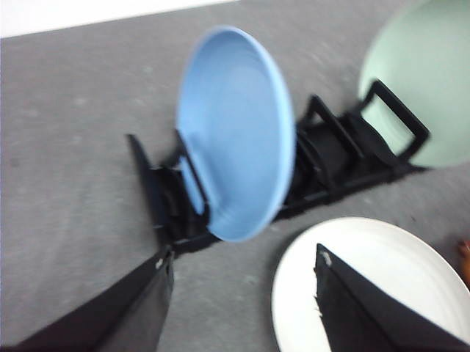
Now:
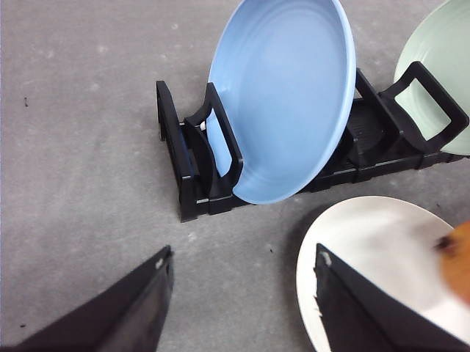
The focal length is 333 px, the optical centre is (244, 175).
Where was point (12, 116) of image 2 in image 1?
[3, 178]
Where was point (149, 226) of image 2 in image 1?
hidden
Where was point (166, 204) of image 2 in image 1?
[148, 247]
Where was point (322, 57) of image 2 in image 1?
[268, 105]
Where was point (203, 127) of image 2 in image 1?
[177, 169]
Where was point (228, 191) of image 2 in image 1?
[204, 230]
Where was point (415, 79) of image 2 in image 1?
[377, 96]
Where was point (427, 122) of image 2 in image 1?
[394, 136]
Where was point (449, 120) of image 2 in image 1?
[413, 134]
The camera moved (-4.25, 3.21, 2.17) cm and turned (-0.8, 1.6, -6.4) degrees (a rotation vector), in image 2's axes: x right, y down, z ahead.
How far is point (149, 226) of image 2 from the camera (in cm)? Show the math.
Same point in image 1: hidden, so can't triangulate
Depth ≈ 33.1 cm
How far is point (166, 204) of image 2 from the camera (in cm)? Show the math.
Same point in image 1: (148, 247)
Lens distortion: small
Corrected for the turn = (148, 247) rotated by (0.8, -1.6, 6.4) degrees = (131, 231)
Disparity in x = 131 - 166 = -35 px
Pixels from centre = 131 - 244 = -113 px
Depth = (focal length · move right - pixels from centre · move ahead) / disparity = (333 · (-4.25) - (-113) · 2.17) / (-35) = (-1415.25 - (-245.21)) / (-35) = -1170.04 / (-35) = 33.4 cm
